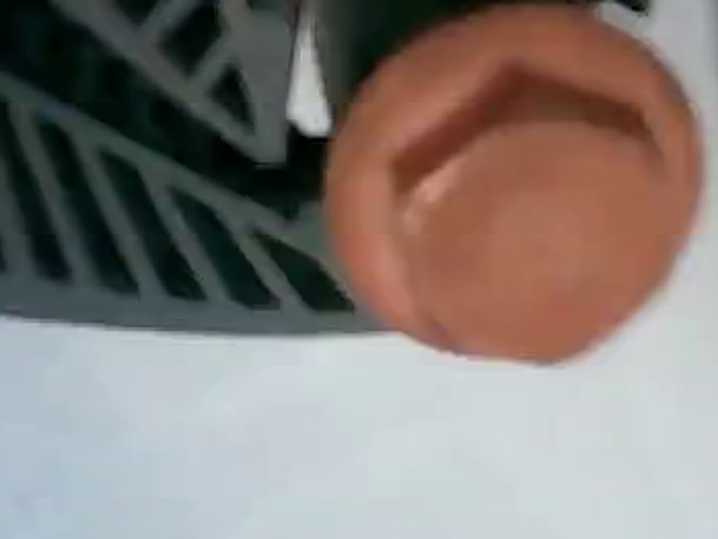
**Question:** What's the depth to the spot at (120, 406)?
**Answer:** Around 0.271m.

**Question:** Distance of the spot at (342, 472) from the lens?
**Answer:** Around 0.266m.

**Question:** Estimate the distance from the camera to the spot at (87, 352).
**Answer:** Around 0.275m.

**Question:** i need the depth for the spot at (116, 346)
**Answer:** Around 0.275m.

